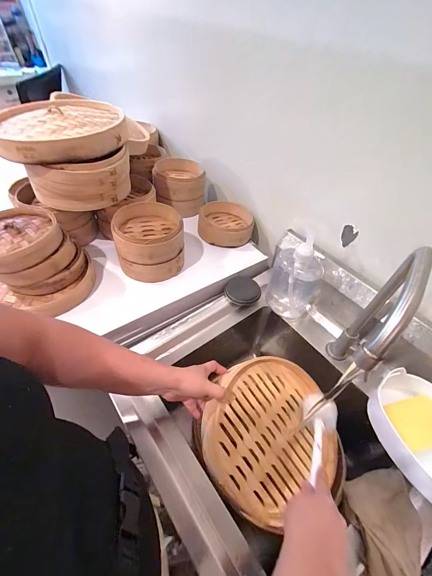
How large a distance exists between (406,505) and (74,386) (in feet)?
1.58

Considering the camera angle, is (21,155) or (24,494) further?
(21,155)

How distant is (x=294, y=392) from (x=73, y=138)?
607 millimetres

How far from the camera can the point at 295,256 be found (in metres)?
0.51

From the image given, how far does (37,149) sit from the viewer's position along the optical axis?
16.97 inches

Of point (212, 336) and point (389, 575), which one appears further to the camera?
point (212, 336)

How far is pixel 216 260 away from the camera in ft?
2.13

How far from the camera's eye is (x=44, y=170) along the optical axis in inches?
18.72

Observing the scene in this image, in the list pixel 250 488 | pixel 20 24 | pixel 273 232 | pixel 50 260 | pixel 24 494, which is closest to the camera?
pixel 24 494

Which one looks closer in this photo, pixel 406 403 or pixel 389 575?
pixel 389 575

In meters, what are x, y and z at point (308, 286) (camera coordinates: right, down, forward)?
(0.196, -0.003, 0.566)

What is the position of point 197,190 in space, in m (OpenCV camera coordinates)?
(-0.051, -0.271, 0.740)

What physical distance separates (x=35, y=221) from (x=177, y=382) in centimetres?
39.5

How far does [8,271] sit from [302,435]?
1.899ft

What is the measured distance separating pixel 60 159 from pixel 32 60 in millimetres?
1973

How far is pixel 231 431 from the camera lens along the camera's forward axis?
0.44 m

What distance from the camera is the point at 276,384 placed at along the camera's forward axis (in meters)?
0.51

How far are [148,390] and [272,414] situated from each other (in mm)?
234

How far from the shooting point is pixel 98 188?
20.42 inches

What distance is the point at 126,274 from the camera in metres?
0.59

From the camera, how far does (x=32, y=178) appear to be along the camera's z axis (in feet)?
1.68

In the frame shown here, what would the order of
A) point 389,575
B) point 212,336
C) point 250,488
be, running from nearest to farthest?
point 389,575 → point 250,488 → point 212,336

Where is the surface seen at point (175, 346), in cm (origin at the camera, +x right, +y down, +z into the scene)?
(-8.0, 11.6, 52.6)
